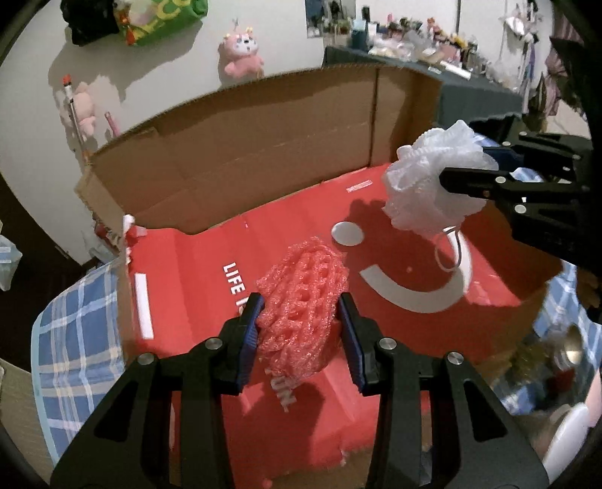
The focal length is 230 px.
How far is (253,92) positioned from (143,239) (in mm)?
164

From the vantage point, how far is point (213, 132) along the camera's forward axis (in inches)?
6.56

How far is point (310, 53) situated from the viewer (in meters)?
0.86

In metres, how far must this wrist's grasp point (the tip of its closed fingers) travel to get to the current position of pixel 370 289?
0.08

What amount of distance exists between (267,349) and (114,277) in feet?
0.79

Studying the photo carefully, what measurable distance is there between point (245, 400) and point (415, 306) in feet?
0.52

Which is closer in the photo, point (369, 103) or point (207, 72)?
point (369, 103)

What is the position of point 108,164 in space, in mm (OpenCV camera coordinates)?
(-154, -61, 134)

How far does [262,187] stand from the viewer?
235mm

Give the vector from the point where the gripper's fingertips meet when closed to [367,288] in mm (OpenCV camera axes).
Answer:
(58, 6, 59)

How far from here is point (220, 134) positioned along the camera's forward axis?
6.74 inches

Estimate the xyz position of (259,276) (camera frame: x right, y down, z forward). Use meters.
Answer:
(-0.036, 0.032, 0.204)

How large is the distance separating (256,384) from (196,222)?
16.7 cm

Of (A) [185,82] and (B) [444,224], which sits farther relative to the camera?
(A) [185,82]

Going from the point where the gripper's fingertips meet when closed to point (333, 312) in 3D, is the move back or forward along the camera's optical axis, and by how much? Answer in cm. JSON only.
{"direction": "back", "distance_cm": 2.7}

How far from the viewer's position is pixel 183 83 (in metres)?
0.72

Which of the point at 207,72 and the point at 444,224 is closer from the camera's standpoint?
the point at 444,224

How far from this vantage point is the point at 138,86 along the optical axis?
2.026 feet

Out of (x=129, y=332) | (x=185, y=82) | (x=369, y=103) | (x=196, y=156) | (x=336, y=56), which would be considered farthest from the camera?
(x=336, y=56)

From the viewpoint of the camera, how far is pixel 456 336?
0.15m

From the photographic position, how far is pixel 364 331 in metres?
0.08

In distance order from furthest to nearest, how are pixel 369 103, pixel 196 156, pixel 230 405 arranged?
pixel 369 103 → pixel 196 156 → pixel 230 405

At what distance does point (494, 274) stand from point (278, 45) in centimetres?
112.5

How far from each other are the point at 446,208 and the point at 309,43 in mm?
1138

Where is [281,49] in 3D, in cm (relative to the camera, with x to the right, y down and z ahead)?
(-8.0, -86.8, 78.9)

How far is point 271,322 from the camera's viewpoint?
0.10 meters

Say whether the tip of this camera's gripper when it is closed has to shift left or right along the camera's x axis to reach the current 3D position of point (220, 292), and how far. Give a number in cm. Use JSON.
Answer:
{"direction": "left", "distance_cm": 7.0}
